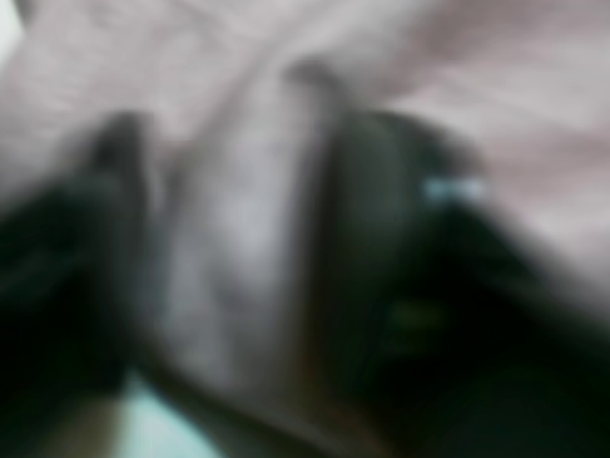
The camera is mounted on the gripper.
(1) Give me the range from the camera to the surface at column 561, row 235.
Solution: approximately 13.5 centimeters
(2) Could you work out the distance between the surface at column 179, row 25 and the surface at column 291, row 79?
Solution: approximately 2.4 centimeters
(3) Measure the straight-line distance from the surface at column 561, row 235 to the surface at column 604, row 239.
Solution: approximately 0.8 centimeters
